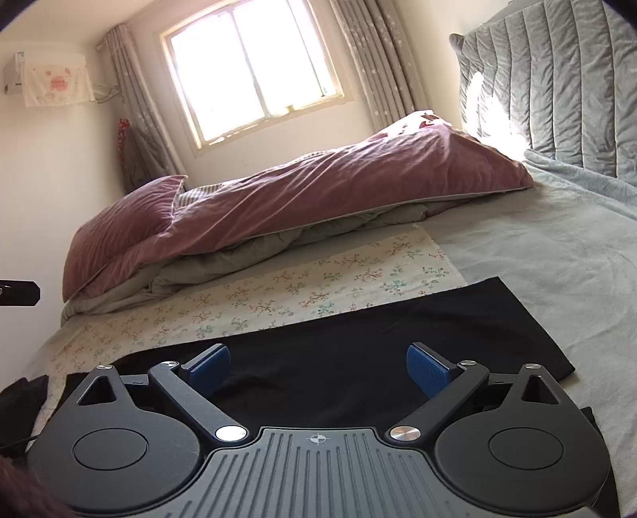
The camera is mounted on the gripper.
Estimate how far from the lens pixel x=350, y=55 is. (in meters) Roughly 1.884 meters.
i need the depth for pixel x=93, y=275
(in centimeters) The depth is 86.5 centimeters.
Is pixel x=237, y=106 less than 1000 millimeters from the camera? No.
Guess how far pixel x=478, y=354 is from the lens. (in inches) Maybe 12.6 inches.
